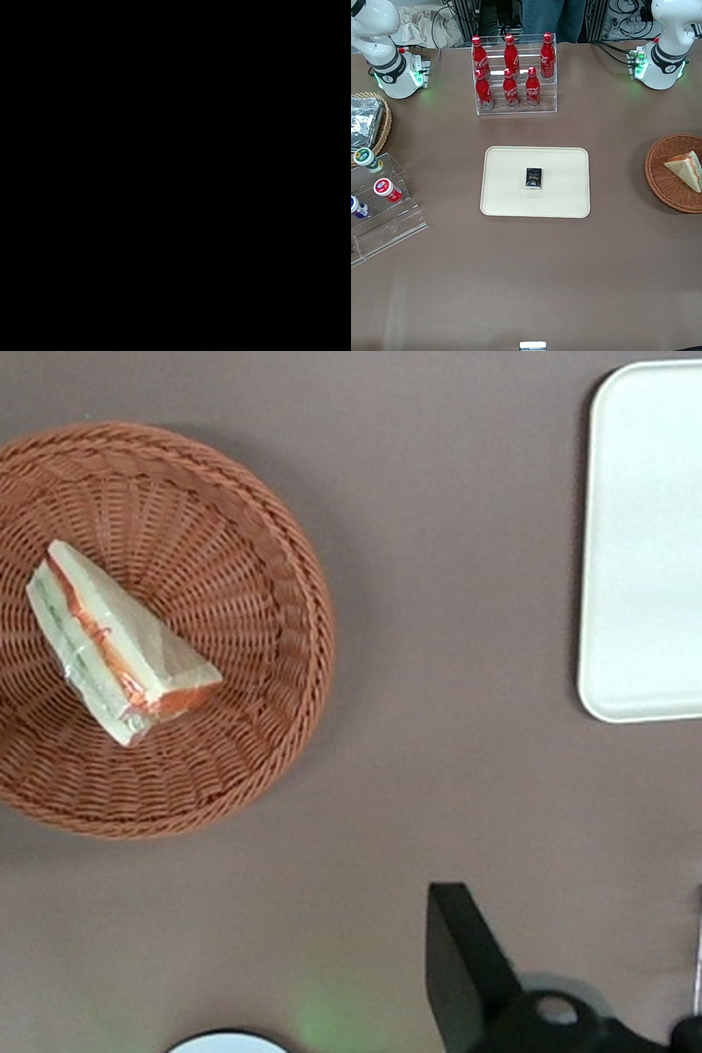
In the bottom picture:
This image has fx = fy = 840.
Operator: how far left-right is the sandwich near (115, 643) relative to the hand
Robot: Left 95mm
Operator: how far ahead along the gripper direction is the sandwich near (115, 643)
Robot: About 354mm
